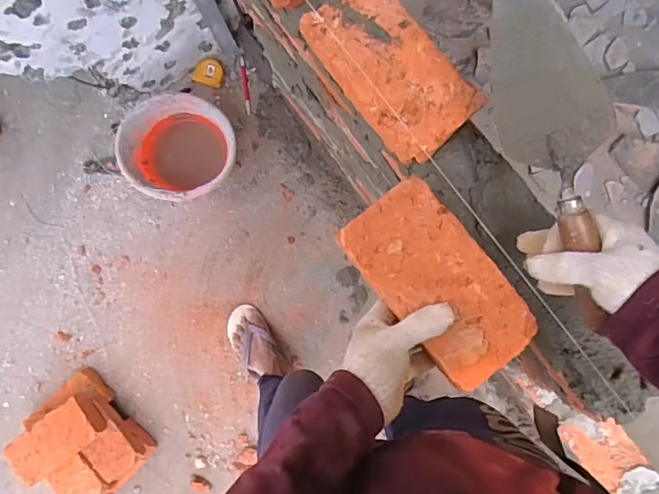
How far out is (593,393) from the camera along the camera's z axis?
549 mm

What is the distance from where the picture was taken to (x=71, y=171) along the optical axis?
1255 mm

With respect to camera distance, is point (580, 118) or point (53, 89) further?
point (53, 89)

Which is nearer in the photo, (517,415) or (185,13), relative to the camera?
(185,13)

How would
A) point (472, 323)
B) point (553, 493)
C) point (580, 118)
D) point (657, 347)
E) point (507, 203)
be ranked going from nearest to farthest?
point (553, 493) → point (657, 347) → point (580, 118) → point (472, 323) → point (507, 203)

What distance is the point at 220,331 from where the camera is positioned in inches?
48.38

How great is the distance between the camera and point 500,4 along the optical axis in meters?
0.385

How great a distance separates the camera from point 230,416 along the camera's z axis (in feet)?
4.041

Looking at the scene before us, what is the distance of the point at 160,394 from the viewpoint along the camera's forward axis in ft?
4.063

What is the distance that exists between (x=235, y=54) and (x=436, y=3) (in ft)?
1.669

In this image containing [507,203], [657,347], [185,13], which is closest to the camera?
[657,347]

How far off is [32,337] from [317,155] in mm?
852

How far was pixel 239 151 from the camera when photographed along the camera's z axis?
1.225m

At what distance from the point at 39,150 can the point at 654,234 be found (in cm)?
152.9

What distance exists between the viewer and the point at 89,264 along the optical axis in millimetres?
1249

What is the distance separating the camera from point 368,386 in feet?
1.405

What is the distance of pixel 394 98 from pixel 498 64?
4.89 inches

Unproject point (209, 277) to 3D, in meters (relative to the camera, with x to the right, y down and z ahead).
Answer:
(-0.301, 0.077, 1.236)

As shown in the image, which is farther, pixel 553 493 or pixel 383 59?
pixel 383 59

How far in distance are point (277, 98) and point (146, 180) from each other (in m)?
0.373

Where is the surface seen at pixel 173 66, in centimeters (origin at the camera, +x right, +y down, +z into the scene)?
(-36.5, -42.3, 115.7)

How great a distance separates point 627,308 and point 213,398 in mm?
1052

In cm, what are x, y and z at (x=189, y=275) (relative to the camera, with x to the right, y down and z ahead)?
(-35.4, 7.1, 124.0)
